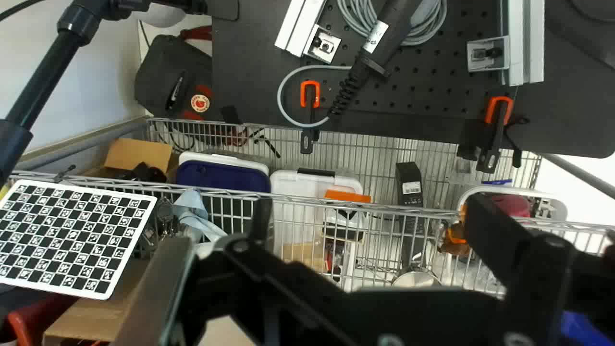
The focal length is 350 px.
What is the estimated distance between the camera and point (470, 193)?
1094 mm

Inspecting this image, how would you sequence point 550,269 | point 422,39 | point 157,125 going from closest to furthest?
point 550,269, point 422,39, point 157,125

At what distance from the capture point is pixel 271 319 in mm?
96

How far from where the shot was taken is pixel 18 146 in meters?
0.27

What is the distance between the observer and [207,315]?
112 millimetres

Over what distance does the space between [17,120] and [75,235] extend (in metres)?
0.49

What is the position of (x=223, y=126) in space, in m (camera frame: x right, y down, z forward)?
(-0.338, -0.191, 1.400)

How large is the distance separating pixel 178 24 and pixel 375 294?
1.45 m

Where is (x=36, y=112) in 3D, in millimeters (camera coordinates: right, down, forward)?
(-216, -49, 281)

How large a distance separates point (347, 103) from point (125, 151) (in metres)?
0.98

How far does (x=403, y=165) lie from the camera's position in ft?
3.97

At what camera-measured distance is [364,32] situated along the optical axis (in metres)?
0.50

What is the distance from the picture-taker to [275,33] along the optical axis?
534 mm

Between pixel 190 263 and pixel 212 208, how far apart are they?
24.93 inches

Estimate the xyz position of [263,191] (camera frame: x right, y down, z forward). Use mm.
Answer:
(-138, 52, 1084)

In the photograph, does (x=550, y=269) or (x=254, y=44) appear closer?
(x=550, y=269)

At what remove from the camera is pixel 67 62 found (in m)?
0.30

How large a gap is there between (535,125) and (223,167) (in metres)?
0.86

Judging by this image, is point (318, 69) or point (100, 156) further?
point (100, 156)

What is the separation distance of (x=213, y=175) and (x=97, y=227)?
473mm

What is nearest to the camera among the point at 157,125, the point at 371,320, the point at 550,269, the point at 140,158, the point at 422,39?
the point at 371,320

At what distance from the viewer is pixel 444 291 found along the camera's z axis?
0.10 m

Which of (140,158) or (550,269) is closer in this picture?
(550,269)
